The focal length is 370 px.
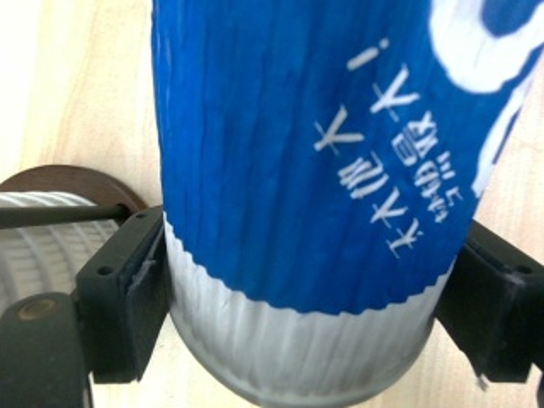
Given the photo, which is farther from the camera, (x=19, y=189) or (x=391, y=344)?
(x=19, y=189)

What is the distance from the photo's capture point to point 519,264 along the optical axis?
0.071 metres

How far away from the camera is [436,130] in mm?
49

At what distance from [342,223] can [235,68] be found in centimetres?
2.6

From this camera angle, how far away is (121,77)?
0.197 metres

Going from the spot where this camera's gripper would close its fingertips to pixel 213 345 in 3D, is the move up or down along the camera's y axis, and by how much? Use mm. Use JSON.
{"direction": "down", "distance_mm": 21}

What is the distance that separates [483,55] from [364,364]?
56mm

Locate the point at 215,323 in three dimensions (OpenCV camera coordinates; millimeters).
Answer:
(-11, 23, 70)

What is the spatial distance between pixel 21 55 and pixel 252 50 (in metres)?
0.217

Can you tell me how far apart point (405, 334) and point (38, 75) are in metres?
0.222

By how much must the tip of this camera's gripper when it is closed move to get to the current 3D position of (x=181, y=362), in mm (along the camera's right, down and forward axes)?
(-55, 78, 83)

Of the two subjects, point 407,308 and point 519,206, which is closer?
point 407,308

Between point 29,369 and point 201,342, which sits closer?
point 29,369

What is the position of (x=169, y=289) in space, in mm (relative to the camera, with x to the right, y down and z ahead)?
(-23, 19, 83)

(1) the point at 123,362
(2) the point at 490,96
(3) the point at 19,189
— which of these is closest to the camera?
(2) the point at 490,96

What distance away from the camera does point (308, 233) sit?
2.17 inches

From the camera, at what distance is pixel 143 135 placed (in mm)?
196

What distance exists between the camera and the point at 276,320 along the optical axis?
0.211 ft

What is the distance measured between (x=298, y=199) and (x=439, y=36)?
1.03 inches

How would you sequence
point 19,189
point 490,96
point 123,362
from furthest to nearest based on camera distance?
point 19,189, point 123,362, point 490,96

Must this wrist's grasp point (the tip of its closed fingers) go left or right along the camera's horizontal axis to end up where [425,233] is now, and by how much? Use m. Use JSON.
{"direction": "right", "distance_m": 0.018}

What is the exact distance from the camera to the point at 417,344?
7.8cm

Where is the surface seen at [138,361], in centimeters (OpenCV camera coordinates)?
(-2.6, 3.1, 7.1)

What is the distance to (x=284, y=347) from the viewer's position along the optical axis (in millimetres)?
67

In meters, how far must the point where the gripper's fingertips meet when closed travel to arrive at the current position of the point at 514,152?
0.144

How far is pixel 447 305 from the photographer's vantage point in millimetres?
87
